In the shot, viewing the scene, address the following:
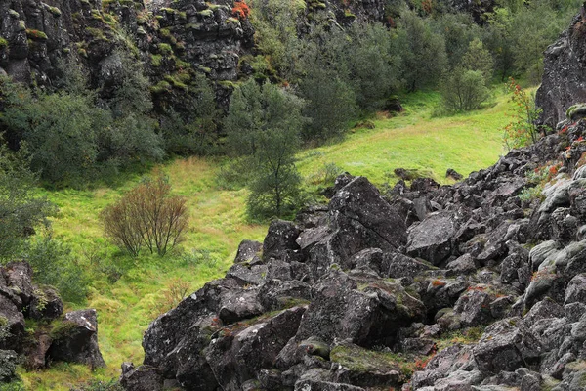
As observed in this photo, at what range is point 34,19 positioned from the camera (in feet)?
189

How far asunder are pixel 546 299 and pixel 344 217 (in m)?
12.0

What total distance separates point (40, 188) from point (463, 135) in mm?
41149

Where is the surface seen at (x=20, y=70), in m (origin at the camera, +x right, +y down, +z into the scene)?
(-26.03, -11.87, 55.47)

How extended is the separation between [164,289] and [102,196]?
19.2 metres

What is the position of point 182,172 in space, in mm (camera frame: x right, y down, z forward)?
(-11521, -2385, 60469)

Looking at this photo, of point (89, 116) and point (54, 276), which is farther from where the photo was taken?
point (89, 116)

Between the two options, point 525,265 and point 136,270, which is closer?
point 525,265

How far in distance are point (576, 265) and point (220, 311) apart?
1048cm

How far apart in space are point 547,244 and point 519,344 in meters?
4.65

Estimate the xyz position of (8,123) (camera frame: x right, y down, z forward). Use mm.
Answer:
(-25492, -6428, 52094)

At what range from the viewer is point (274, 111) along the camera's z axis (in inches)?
2501

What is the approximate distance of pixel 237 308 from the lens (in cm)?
1814

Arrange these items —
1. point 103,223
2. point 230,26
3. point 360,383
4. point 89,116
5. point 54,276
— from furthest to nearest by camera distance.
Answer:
point 230,26
point 89,116
point 103,223
point 54,276
point 360,383

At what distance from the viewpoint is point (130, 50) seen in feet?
218

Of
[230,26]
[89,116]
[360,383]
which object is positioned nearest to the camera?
[360,383]

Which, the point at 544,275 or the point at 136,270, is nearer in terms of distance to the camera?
the point at 544,275

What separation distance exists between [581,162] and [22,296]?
22729mm

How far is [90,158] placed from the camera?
173ft

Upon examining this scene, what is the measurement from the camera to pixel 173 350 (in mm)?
18750

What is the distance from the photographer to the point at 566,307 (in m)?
10.4

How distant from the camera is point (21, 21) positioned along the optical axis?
2174 inches

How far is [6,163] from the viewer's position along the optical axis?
43812 mm
